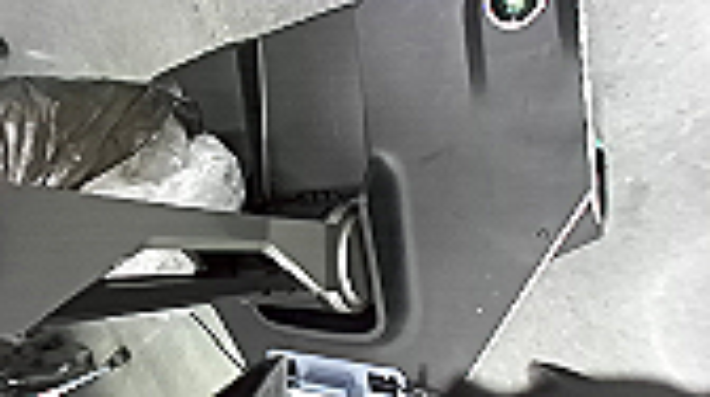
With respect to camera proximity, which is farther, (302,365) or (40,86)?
(302,365)

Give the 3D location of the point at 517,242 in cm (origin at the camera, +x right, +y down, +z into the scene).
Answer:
(16.7, 4.5, 38.9)

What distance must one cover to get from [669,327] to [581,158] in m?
0.455

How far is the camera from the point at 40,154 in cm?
28.1

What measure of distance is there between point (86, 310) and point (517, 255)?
36.5 centimetres

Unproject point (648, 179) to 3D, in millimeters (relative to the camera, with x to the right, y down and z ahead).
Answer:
(439, -28, 568)

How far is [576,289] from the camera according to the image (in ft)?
2.138

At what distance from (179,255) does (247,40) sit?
0.342m

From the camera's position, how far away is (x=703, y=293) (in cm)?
57.5

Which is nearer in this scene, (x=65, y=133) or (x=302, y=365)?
(x=65, y=133)

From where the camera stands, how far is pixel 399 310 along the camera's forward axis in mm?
451

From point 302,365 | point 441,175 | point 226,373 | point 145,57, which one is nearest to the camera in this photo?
point 441,175

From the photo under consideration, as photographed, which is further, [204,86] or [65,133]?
[204,86]

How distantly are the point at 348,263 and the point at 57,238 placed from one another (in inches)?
10.49

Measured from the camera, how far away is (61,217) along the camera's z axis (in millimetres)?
190

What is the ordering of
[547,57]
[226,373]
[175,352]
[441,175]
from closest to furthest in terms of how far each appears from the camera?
[547,57], [441,175], [226,373], [175,352]

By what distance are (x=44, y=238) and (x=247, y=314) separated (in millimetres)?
440

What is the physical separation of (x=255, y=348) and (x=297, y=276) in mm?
292

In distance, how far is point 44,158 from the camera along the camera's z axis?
0.924ft

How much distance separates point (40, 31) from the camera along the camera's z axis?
1156mm

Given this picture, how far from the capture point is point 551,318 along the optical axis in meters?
0.682

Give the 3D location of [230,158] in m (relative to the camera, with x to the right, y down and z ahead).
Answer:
(-0.163, -0.053, 0.504)

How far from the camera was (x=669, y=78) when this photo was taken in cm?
52.7
